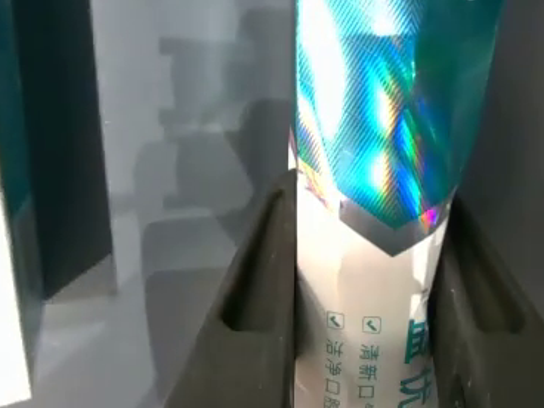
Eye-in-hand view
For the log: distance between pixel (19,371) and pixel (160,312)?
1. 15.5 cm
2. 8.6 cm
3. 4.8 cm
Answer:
3
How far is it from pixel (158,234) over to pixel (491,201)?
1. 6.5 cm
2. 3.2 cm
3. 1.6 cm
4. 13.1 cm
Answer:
4
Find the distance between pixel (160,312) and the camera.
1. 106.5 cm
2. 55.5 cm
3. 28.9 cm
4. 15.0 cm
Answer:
4
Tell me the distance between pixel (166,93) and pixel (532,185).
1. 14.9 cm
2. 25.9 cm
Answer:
1
